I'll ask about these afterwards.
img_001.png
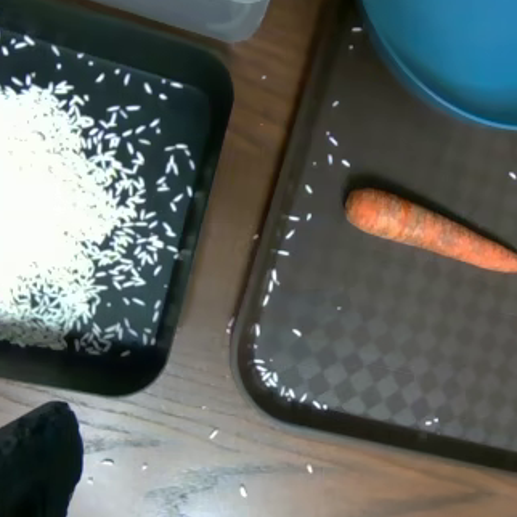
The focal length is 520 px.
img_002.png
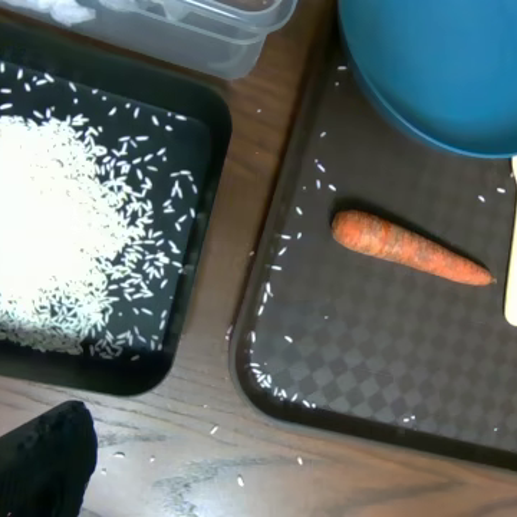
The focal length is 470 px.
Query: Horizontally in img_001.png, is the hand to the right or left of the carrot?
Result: left
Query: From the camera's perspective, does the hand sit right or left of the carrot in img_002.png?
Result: left
